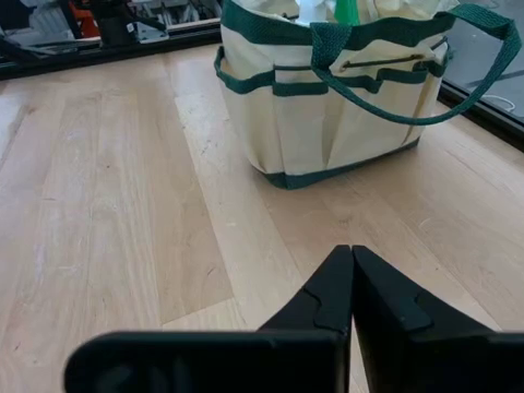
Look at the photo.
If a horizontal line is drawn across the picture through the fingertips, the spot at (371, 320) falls below it.
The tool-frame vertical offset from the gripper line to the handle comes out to 7.4 centimeters up.
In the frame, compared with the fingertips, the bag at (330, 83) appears higher.
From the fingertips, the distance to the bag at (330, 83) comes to 14.0 centimeters.
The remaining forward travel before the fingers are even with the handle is 13.6 centimeters.
